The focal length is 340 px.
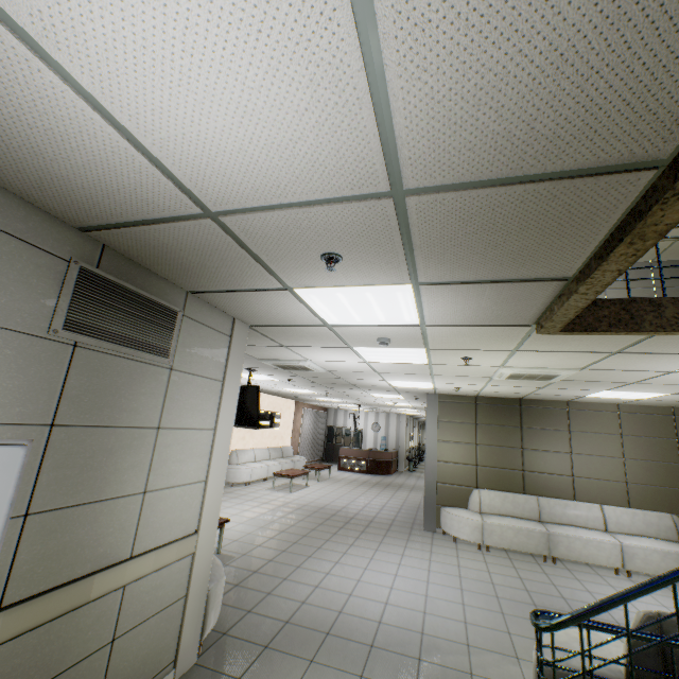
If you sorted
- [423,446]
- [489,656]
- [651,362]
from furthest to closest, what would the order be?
1. [423,446]
2. [651,362]
3. [489,656]

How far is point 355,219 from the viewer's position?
5.75 ft

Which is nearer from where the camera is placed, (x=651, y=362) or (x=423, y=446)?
(x=651, y=362)

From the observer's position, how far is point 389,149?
1313 mm

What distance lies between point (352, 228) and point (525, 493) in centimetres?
839

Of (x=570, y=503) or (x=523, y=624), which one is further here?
(x=570, y=503)

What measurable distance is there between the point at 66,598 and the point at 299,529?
5.94 metres

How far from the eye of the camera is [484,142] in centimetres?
123

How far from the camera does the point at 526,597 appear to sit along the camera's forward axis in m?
5.11

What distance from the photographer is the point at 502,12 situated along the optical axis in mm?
852

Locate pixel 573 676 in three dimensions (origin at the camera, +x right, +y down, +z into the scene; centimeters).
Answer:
(160, 231, 232)

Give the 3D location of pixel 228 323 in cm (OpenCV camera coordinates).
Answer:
(-119, -18, 365)

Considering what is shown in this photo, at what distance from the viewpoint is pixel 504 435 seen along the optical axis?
27.0ft

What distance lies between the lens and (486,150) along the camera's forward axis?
1.26 m

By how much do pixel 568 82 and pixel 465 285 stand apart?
1.48 m

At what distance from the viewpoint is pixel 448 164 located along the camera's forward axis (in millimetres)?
1349

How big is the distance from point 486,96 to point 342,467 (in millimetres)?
18026

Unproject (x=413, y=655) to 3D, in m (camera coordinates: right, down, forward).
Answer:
(0.77, 3.31, 3.56)

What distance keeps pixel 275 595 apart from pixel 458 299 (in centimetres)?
452

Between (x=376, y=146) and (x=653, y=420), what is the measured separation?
9521mm

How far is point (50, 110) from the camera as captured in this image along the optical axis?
126cm

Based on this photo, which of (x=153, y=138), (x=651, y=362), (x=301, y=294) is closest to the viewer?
(x=153, y=138)
